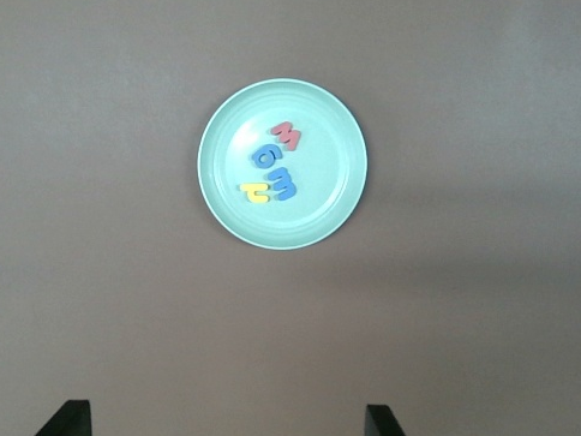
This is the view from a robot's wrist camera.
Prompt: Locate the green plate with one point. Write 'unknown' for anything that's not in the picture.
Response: 333,203

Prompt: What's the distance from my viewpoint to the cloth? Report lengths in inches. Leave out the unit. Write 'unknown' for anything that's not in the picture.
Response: unknown

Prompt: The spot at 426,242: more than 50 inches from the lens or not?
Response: no

